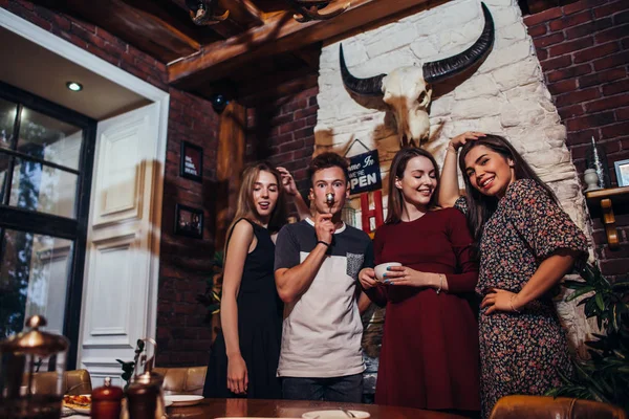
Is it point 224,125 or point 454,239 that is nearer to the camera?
point 454,239

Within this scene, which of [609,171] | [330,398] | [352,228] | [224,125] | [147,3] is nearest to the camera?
[330,398]

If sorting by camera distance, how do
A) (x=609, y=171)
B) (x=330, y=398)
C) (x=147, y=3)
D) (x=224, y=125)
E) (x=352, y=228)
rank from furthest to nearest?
(x=224, y=125), (x=147, y=3), (x=609, y=171), (x=352, y=228), (x=330, y=398)

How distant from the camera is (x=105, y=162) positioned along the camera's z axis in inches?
156

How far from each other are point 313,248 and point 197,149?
234cm

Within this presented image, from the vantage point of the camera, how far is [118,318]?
11.6 ft

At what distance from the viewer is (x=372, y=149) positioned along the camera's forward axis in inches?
130

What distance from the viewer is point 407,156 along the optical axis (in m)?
2.17

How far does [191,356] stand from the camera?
3707 millimetres

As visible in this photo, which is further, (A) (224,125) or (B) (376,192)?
(A) (224,125)

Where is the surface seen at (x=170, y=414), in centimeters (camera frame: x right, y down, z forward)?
(-35, 50, 116)

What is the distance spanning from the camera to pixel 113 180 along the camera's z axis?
387cm

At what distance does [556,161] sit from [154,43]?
9.72ft

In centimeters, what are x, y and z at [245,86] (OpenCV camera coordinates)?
(-62, -111, 430)

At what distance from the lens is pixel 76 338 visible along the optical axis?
363cm

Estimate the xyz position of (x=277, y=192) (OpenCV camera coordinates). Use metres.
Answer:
(-0.18, -0.09, 2.36)

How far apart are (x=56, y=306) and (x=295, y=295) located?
8.18 ft

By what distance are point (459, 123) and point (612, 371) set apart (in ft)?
5.58

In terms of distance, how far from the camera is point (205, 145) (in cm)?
419

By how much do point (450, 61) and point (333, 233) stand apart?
1440mm

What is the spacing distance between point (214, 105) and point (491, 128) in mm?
2405

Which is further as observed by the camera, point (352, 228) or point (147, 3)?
point (147, 3)

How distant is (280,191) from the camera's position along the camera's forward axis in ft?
7.82
